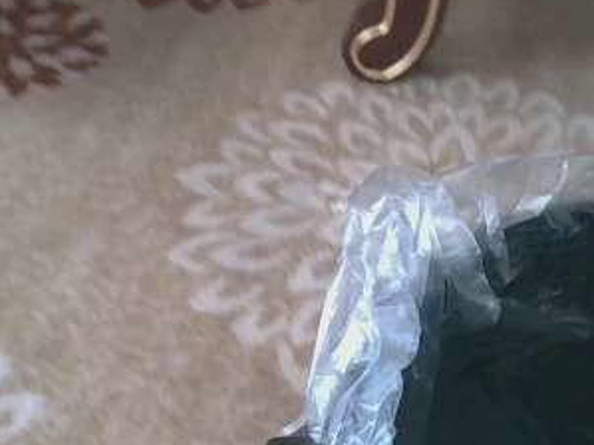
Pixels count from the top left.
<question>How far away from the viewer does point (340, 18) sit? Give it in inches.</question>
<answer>The camera sees point (340, 18) at a depth of 35.0 inches.</answer>
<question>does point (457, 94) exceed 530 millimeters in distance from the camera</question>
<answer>Yep</answer>
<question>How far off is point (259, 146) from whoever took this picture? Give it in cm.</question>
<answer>From the lens, point (259, 146) is about 71.1 centimeters away.</answer>
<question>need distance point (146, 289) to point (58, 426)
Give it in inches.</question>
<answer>Point (146, 289) and point (58, 426) sit about 5.0 inches from each other.</answer>
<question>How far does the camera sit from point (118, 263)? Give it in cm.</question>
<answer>The distance between the lens and point (118, 263) is 59.7 centimeters.</answer>
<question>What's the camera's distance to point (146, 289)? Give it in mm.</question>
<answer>In camera coordinates, point (146, 289) has a depth of 576 millimeters.</answer>
